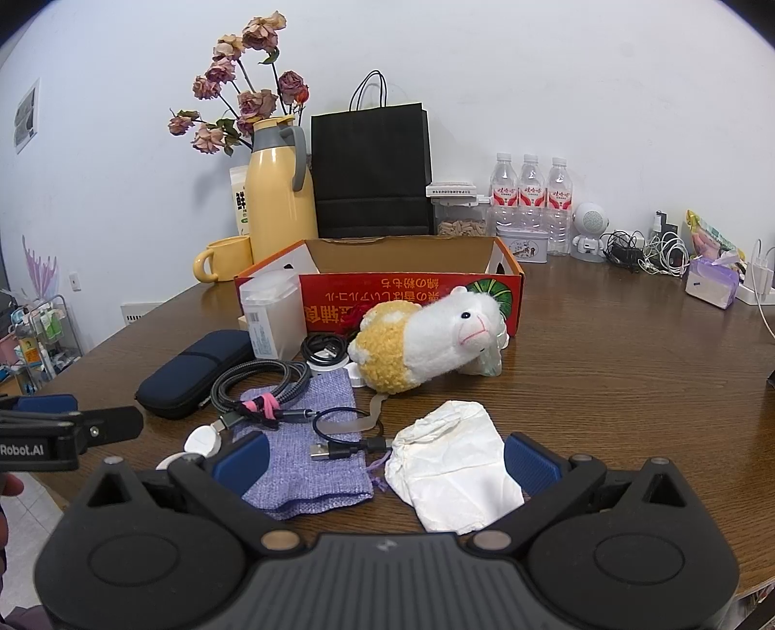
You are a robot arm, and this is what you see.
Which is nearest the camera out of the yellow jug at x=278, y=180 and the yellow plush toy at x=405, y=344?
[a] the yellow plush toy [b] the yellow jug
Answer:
[a]
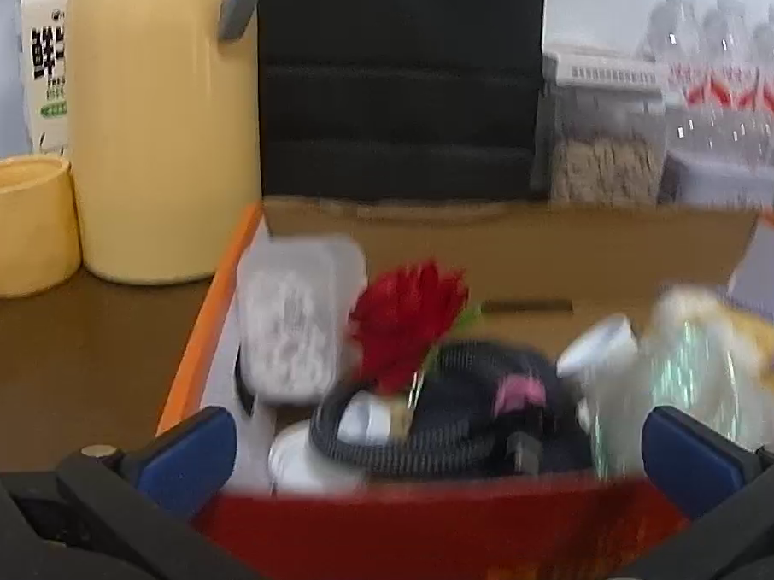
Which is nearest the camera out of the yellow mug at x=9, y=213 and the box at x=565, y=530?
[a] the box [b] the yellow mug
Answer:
[a]
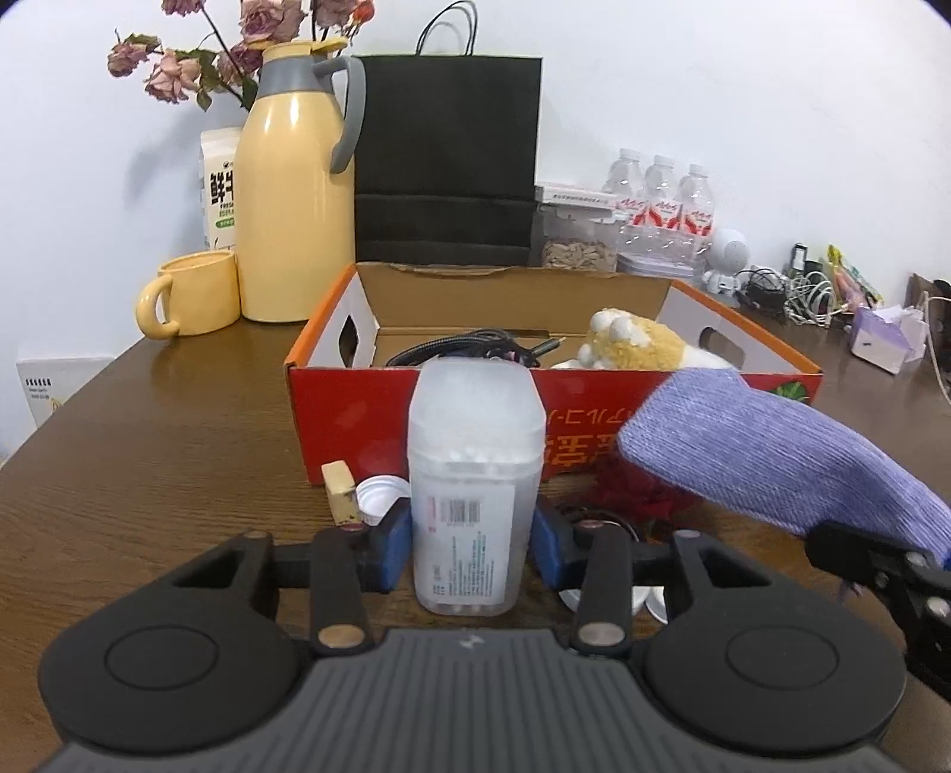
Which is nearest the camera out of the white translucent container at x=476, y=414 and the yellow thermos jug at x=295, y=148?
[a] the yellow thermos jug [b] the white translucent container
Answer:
[b]
